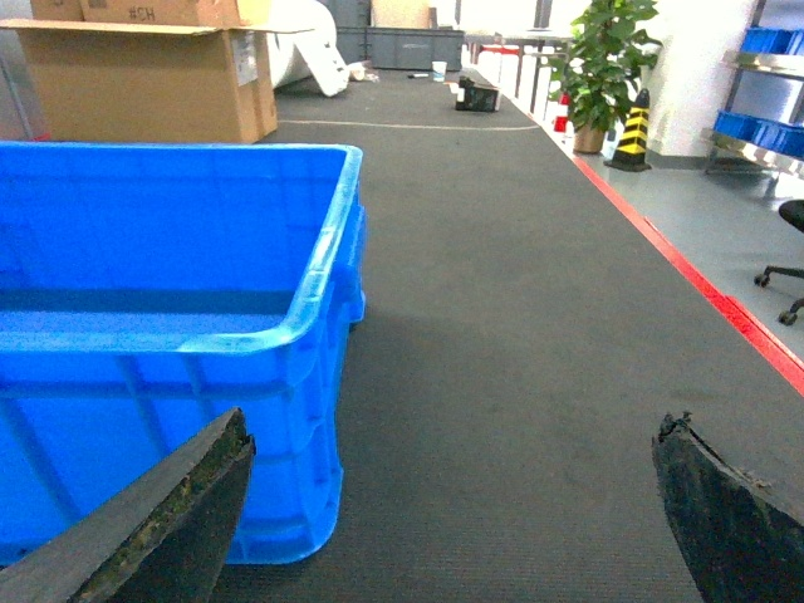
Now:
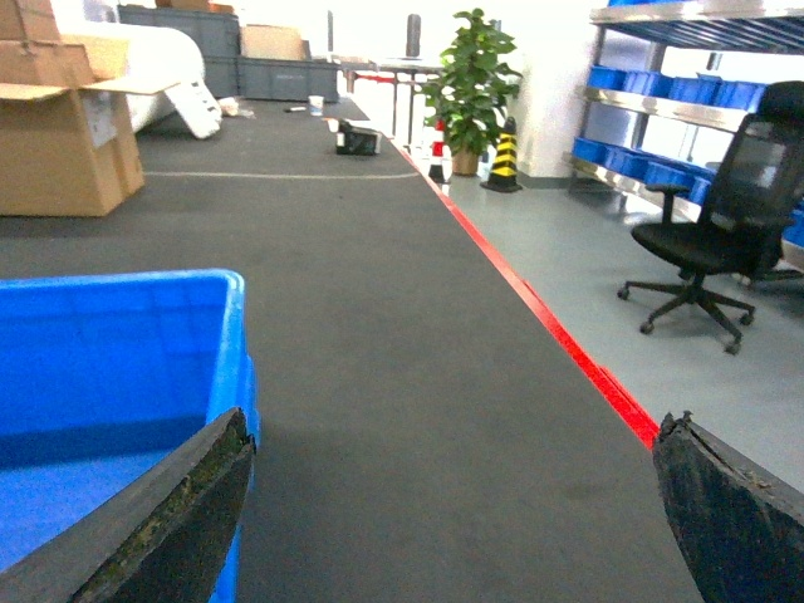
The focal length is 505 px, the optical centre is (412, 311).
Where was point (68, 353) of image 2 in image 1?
[207, 213]
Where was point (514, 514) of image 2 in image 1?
[613, 403]
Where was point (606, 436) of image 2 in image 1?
[726, 353]
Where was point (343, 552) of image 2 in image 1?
[435, 409]
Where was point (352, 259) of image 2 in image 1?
[464, 192]
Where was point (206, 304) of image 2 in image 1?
[326, 177]
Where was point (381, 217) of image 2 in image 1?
[496, 160]
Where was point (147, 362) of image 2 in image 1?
[271, 229]
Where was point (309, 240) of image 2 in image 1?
[423, 175]
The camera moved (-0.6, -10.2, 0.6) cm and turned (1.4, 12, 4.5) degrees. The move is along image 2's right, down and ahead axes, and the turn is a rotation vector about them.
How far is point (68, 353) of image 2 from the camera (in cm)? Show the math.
In image 1: (207, 213)
Lens distortion: small
With the camera's turn undone = (207, 213) rotated by (-1.4, -12, -4.5) degrees = (64, 238)
Shift in y = 238 - 353 = -115 px
Pixels from centre = 238 - 311 = -73 px
Depth = (focal length · move down - pixels from centre · move ahead) / shift = (505 · (-10.2) - (-73) · 0.6) / (-115) = (-5151 - (-43.8)) / (-115) = -5107.2 / (-115) = 44.4 cm
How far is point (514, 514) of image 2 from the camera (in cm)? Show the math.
In image 1: (613, 403)
Lens distortion: small
With the camera's turn undone = (613, 403) rotated by (-1.4, -12, -4.5) degrees = (506, 399)
Shift in y = 399 - 514 = -115 px
Pixels from centre = 399 - 311 = 88 px
Depth = (focal length · move down - pixels from centre · move ahead) / shift = (505 · (-10.2) - 88 · 0.6) / (-115) = (-5151 - 52.8) / (-115) = -5203.8 / (-115) = 45.3 cm
